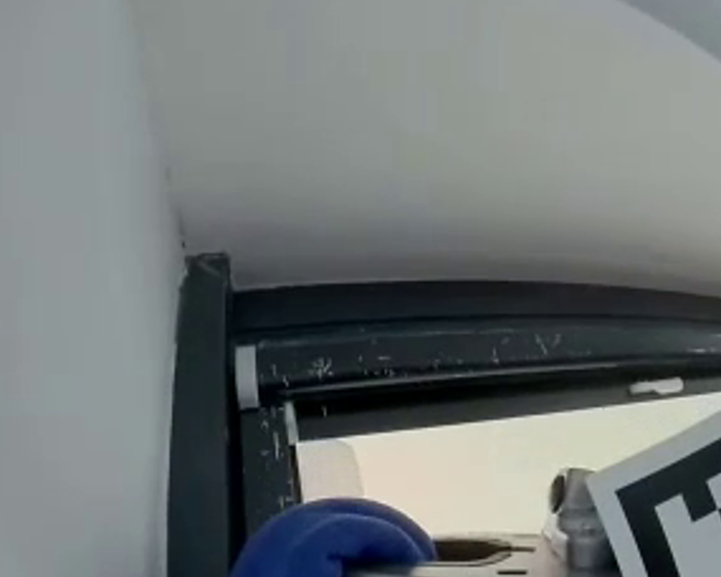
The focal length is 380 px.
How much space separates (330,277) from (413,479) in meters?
0.219

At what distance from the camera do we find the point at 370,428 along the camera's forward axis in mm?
283

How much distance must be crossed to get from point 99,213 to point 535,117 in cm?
32.3

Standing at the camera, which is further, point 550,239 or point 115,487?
point 550,239

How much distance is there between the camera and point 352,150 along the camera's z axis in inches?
12.47

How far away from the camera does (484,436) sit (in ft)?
1.201

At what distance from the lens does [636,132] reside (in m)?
0.333

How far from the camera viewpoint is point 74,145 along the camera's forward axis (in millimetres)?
135

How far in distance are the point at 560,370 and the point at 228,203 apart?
0.321 m

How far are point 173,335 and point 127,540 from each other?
0.535 feet

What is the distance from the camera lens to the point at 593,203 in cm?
39.0

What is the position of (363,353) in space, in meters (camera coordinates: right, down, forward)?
(0.002, 0.048, 0.291)

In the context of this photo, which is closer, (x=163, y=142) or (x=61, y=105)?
(x=61, y=105)

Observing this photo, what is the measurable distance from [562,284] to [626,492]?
1.393 ft

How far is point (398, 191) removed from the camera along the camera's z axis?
35.1 cm

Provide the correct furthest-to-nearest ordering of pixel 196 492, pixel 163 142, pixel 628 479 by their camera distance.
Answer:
pixel 163 142 > pixel 196 492 > pixel 628 479

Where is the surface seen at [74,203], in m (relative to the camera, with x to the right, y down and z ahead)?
(-0.110, -0.040, 0.134)

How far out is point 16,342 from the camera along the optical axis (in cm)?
8.5

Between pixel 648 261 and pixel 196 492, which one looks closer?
pixel 196 492

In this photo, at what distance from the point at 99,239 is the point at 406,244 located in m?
0.286

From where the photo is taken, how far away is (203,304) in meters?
0.297

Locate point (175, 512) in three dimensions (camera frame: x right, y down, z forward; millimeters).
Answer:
(-104, 120, 172)

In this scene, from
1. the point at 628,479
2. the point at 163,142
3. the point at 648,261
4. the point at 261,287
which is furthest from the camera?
the point at 648,261
